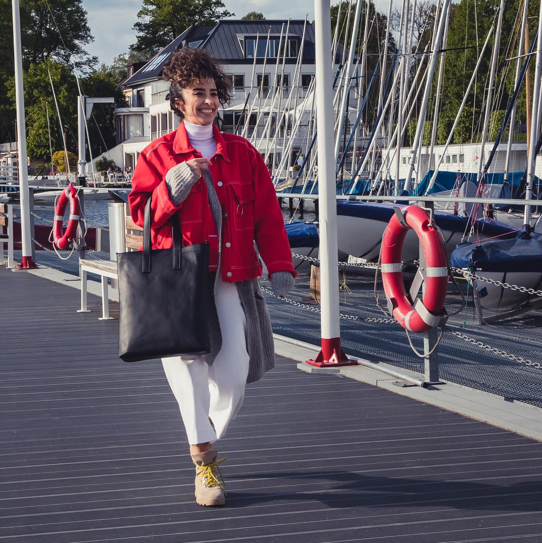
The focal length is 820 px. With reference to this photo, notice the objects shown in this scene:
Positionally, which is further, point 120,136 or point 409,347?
point 120,136

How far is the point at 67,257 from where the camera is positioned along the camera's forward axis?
39.7 feet

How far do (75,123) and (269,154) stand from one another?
2603cm

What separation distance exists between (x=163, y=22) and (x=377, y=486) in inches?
2906

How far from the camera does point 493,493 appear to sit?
10.0 feet

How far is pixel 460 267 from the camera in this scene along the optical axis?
9328mm

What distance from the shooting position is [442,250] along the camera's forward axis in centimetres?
426

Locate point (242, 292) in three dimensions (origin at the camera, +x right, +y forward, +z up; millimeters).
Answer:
(-108, 3105, -80)

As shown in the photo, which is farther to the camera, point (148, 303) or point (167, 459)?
point (167, 459)

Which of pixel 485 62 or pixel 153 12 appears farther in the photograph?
pixel 153 12

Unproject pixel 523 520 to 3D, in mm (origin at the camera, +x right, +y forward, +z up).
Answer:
(864, 2814, -852)

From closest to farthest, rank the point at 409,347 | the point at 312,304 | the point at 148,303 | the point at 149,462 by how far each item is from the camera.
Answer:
1. the point at 148,303
2. the point at 149,462
3. the point at 409,347
4. the point at 312,304

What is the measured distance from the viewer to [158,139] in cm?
323

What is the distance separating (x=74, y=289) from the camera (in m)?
9.65

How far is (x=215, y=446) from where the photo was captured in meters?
3.63

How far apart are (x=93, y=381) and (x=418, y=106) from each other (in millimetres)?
18595

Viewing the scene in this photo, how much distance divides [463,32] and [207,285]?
118 feet

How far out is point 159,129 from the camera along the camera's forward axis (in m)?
62.2

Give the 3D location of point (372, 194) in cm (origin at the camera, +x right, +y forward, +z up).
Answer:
(192, 1555, 146)

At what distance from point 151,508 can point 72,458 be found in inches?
28.2

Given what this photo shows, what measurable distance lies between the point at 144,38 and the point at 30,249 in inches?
2610

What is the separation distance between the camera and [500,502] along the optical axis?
117 inches

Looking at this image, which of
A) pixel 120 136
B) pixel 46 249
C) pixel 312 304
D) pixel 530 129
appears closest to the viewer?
pixel 312 304
